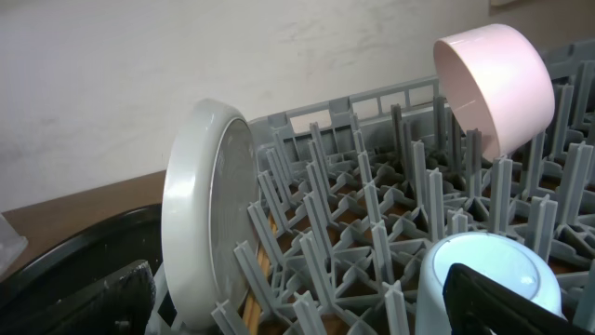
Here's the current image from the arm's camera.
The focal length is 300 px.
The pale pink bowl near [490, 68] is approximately 90 millimetres in width.
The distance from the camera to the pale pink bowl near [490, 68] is 220 millimetres.
